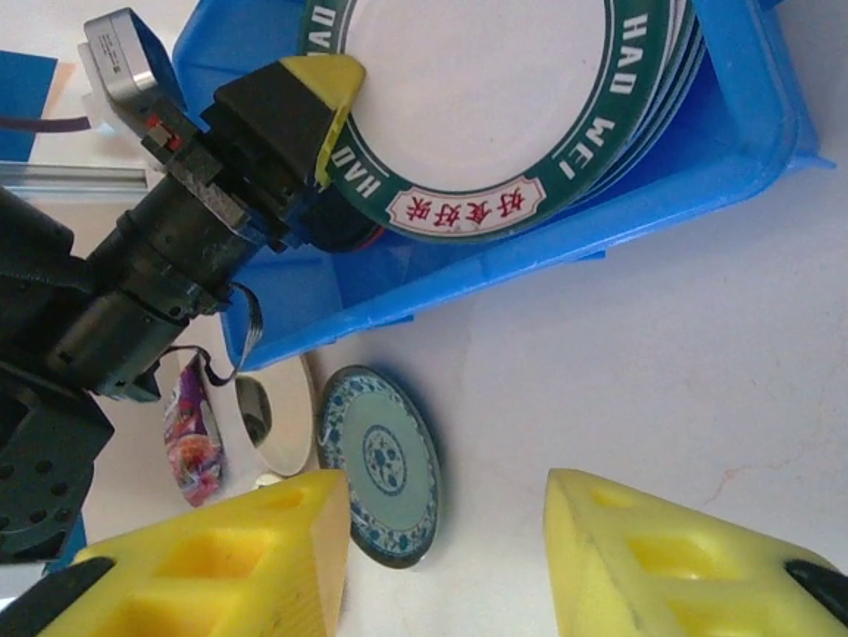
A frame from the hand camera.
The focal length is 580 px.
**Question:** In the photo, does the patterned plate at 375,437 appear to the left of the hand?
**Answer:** yes

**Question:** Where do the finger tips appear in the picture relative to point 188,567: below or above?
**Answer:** above

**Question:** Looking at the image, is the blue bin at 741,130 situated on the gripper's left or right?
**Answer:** right

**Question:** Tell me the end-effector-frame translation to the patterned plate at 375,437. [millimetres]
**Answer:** left: 53 mm, then down: 227 mm, then forward: 276 mm

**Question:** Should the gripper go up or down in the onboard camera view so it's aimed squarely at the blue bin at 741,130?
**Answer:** up

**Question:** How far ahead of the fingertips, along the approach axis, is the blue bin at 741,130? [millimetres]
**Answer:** 80 mm

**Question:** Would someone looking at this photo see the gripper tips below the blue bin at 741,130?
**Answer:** yes

